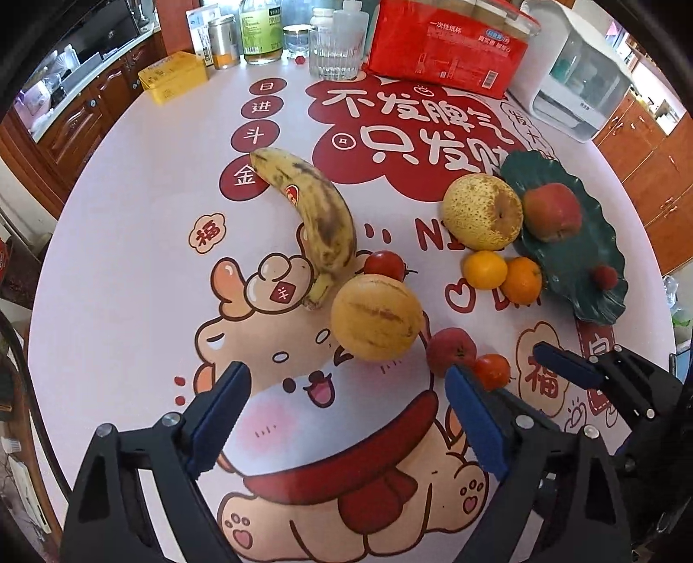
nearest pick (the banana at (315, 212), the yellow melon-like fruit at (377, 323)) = yellow melon-like fruit
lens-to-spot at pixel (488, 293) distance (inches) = 8
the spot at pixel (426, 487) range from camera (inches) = 6
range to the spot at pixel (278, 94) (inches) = 11
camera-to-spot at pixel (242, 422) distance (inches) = 6
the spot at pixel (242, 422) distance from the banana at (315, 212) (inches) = 6
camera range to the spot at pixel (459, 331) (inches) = 6
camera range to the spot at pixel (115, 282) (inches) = 7
